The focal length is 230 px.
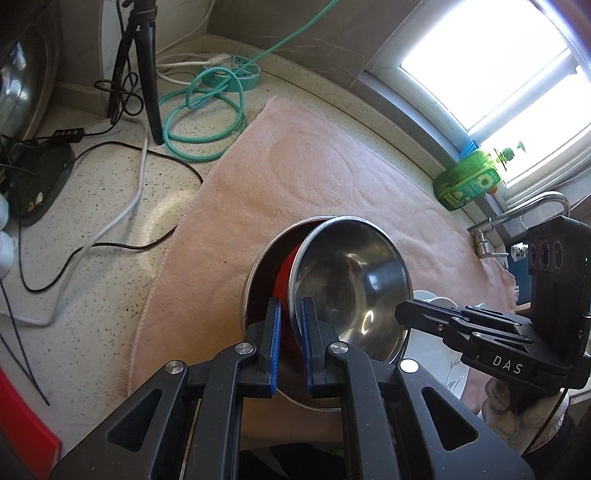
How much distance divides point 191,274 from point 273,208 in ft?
0.35

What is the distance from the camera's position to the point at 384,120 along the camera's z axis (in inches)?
16.45

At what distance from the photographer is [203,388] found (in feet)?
0.21

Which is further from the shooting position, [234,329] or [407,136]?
[407,136]

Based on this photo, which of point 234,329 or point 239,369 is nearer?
point 239,369

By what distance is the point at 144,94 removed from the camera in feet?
0.57

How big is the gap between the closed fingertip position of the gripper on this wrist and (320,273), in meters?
0.05

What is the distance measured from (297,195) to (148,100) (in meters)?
0.21

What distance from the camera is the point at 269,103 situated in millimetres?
277

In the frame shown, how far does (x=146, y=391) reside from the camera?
0.167ft

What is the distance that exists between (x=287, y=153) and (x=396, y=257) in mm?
183

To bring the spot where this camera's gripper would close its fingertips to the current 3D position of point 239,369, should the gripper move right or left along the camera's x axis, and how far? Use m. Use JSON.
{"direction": "left", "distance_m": 0.018}

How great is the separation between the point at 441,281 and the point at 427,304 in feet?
0.73

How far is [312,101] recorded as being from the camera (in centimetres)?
40.0

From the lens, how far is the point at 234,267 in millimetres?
199

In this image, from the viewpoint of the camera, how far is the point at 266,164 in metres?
0.25

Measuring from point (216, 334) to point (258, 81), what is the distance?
0.44 meters

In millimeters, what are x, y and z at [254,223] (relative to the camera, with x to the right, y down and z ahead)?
(-36, -21, 221)

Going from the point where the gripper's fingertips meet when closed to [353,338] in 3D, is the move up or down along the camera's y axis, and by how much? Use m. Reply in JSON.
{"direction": "down", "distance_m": 0.041}

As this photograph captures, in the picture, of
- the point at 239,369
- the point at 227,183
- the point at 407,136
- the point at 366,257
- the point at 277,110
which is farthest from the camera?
the point at 407,136

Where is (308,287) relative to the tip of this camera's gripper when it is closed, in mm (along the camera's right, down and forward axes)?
(13, -4, 32)

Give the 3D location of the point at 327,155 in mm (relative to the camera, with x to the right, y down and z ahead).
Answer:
(51, -126, 298)

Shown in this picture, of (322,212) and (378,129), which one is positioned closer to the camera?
(322,212)

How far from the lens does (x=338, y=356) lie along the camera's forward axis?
74 millimetres

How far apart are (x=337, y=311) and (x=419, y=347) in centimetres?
14.7

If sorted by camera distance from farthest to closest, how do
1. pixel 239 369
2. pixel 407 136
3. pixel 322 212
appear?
pixel 407 136 → pixel 322 212 → pixel 239 369

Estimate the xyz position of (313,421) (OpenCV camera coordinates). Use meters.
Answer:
(0.022, 0.176, 0.177)
